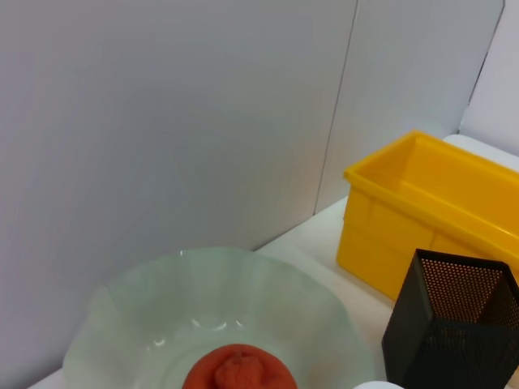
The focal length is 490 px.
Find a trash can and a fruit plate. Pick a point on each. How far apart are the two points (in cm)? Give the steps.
Trash can: at (405, 211), depth ≈ 43.2 cm
Fruit plate: at (146, 308), depth ≈ 41.1 cm
Difference in the image plane ≈ 23.5 cm
Depth difference = 43.2 - 41.1 = 2.1 cm
Distance = √(difference in the image plane² + depth difference²) = √(23.5² + 2.1²) = 23.6 cm
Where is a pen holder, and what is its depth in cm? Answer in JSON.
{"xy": [454, 323], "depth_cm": 33.2}
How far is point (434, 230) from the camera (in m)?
0.422
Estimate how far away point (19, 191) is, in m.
0.310
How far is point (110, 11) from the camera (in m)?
0.297
